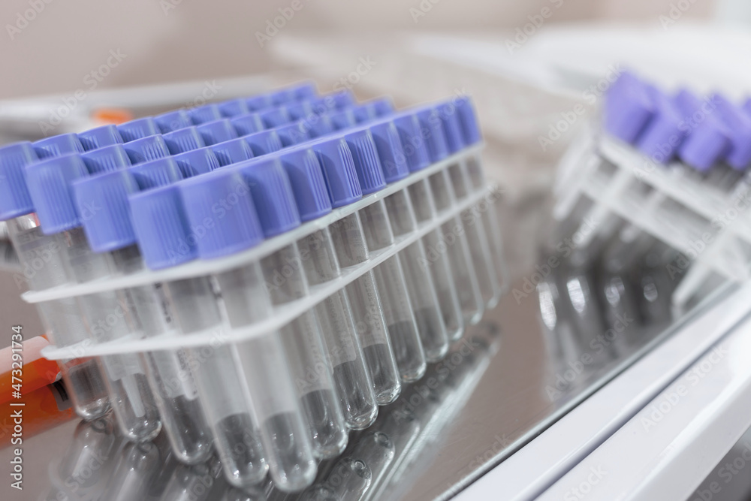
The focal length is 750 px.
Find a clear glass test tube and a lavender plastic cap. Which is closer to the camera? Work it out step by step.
Clear glass test tube: pixel (140, 308), depth ≈ 19.8 cm
Lavender plastic cap: pixel (221, 213), depth ≈ 17.1 cm
Compare the depths: 17.1 < 19.8
Closer to the camera: lavender plastic cap
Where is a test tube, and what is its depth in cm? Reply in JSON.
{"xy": [245, 311], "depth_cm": 18.3}
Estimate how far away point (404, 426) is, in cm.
23.5
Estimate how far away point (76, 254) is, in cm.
20.0
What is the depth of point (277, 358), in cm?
19.2
